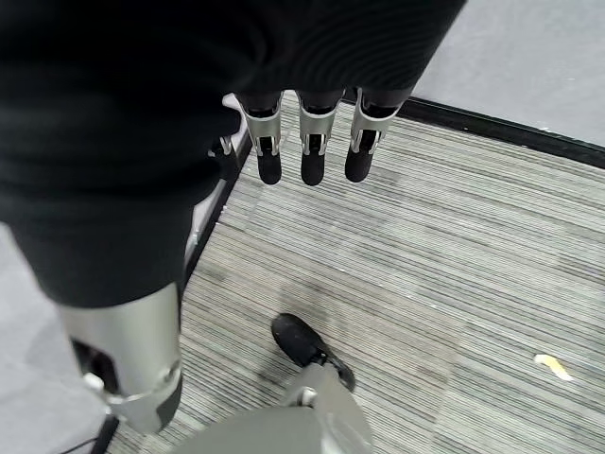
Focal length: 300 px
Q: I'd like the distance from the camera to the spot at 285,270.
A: 0.625 m
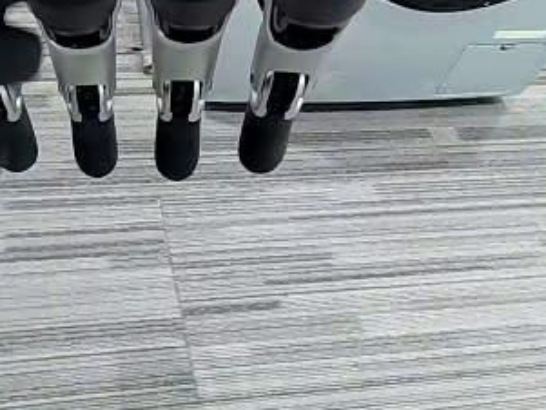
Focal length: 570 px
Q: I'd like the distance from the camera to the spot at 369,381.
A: 0.712 m
